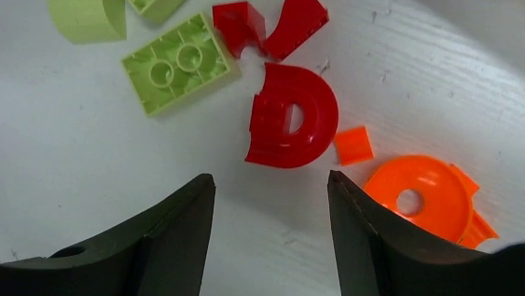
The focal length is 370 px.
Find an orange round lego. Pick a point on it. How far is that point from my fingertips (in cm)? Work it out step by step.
Where the fingertips would meet: at (270, 180), depth ≈ 14.9 cm
Orange round lego: at (446, 211), depth ≈ 16.0 cm
Ahead = object depth - fingertip depth = 16.0 - 14.9 = 1.1 cm
Right of the fingertips ≈ 7.6 cm
Down from the fingertips ≈ 1.5 cm
Straight-line distance = √(ahead² + right² + down²) = √(1.1² + 7.6² + 1.5²) = 7.8 cm
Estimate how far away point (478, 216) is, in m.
0.167
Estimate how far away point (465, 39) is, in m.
0.168
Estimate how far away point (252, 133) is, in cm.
17.2
